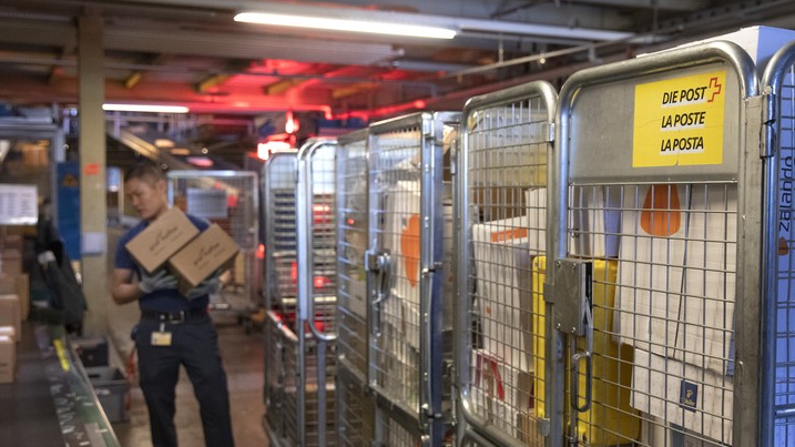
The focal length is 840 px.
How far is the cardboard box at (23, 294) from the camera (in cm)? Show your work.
Edge pixels: (22, 273), (24, 321)
Real size ≈ 37.7 cm
Apparent size = sqrt((24 - 22)^2 + (321 - 273)^2) = 48 px
Depth = focal length * real size / apparent size = 840 * 37.7 / 48 = 659.8 cm
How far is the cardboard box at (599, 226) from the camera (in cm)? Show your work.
Edge pixels: (596, 186), (596, 257)
Real size ≈ 16.7 cm
Apparent size = 257 - 186 = 71 px
Depth = focal length * real size / apparent size = 840 * 16.7 / 71 = 197.6 cm
